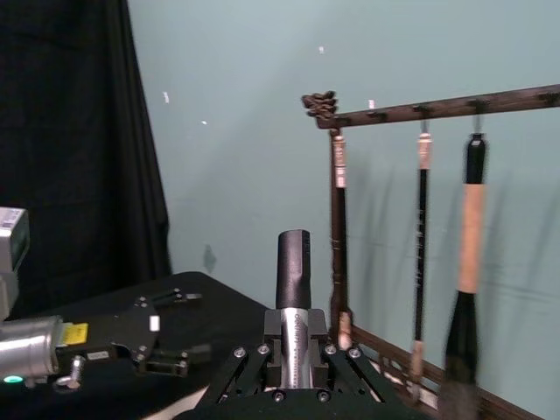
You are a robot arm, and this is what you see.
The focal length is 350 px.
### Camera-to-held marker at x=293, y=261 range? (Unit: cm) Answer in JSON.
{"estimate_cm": 17}

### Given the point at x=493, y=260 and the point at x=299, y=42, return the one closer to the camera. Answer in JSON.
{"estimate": "point at x=493, y=260"}

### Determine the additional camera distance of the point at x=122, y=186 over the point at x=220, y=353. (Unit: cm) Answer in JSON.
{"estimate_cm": 39}

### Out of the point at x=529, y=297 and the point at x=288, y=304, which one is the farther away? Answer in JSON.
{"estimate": "point at x=529, y=297"}

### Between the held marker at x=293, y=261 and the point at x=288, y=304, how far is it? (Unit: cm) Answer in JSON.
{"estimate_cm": 2}

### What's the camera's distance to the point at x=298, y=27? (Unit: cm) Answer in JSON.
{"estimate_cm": 51}

